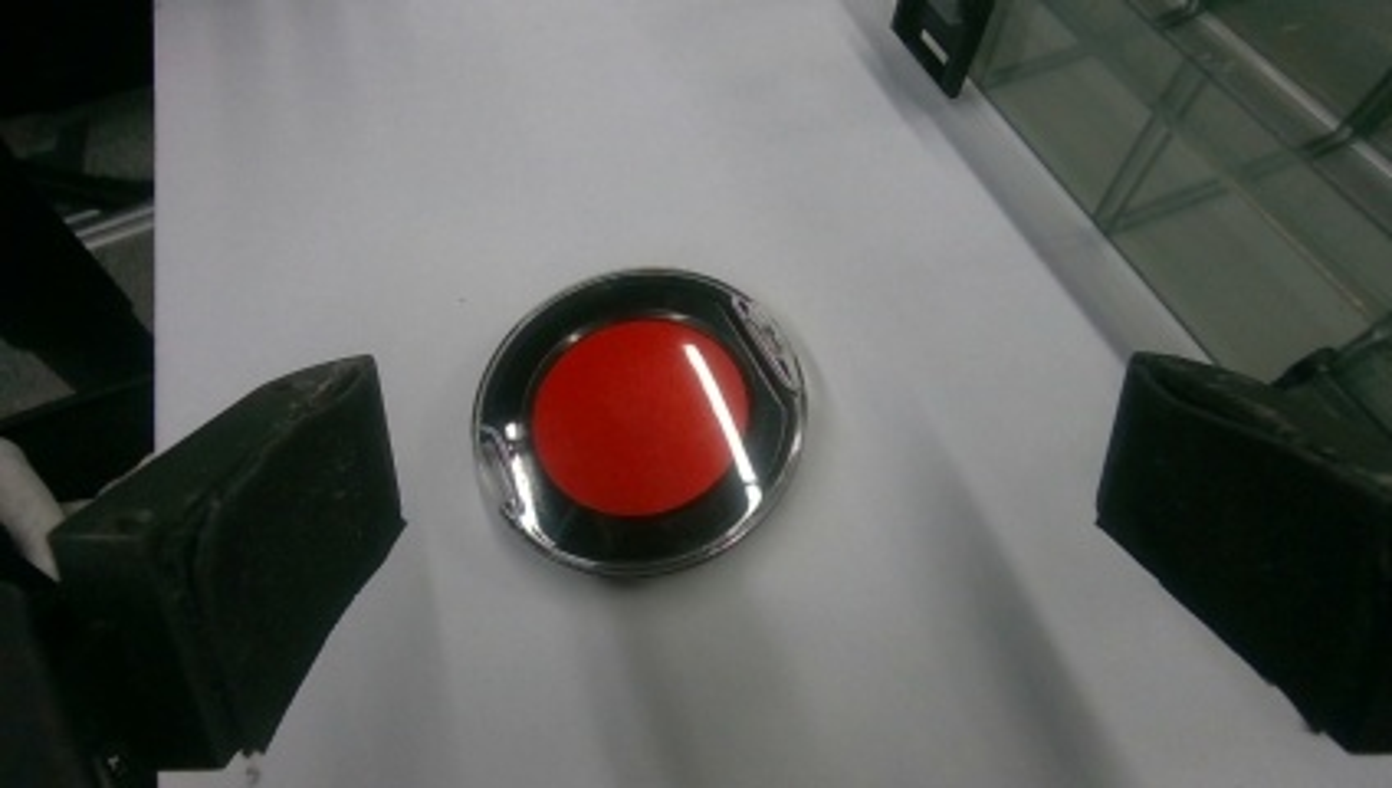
need width of the red button located at column 641, row 412
In inches, please.
around 1.6 inches
